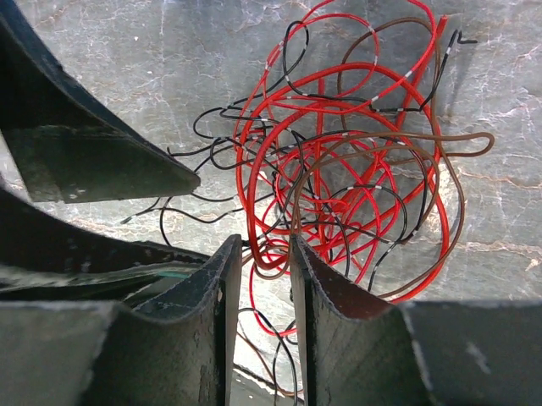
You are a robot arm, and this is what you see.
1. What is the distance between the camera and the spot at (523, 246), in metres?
Maybe 0.169 metres.
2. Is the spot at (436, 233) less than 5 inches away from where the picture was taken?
no
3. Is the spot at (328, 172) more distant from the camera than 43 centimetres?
no
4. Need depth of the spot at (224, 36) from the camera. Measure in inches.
8.2 inches from the camera.
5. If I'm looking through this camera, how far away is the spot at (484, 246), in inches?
The spot at (484, 246) sits about 6.9 inches away.
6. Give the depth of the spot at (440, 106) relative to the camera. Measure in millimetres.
About 171 millimetres.
